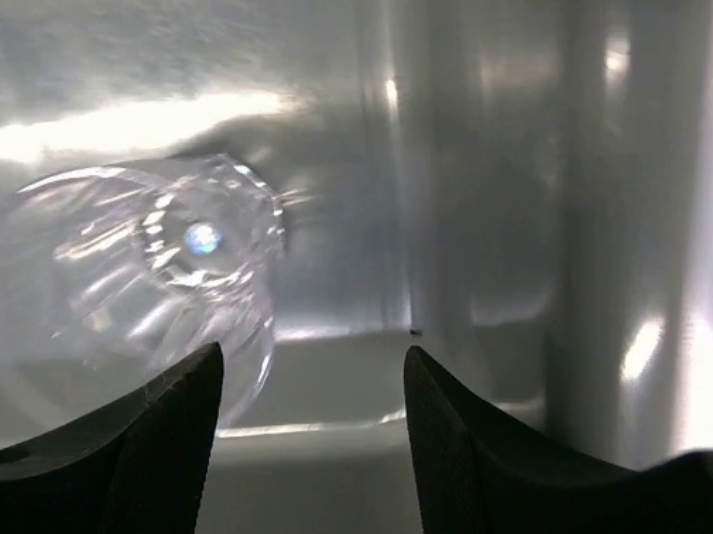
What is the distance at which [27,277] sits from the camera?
0.240 m

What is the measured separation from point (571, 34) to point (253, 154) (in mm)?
127

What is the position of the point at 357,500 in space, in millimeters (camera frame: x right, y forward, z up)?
(1, 235, -101)

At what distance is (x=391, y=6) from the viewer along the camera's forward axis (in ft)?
0.661

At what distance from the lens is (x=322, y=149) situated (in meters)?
0.219

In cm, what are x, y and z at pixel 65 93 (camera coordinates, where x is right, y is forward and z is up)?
(-11.4, 21.4, 6.8)

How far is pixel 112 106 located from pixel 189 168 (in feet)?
0.125

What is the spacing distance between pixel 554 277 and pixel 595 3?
105 millimetres

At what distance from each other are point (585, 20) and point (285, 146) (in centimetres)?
11.9

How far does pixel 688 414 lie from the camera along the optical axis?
0.257 metres

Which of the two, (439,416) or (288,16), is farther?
(288,16)

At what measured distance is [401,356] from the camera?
248 millimetres

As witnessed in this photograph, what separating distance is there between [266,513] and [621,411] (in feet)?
0.551

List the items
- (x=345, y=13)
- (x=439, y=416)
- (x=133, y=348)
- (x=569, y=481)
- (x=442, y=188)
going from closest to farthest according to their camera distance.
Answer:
(x=569, y=481), (x=439, y=416), (x=345, y=13), (x=442, y=188), (x=133, y=348)

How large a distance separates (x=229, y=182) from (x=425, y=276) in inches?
3.53

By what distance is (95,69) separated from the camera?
0.691 feet

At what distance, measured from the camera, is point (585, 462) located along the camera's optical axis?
77 millimetres

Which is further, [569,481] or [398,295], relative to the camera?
[398,295]

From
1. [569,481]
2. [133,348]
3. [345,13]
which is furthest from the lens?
[133,348]

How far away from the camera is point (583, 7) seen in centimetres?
20.4

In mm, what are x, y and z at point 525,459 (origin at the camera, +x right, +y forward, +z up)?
(23, 75, -26)

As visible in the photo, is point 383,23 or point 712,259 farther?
point 712,259

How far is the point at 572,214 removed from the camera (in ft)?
0.751
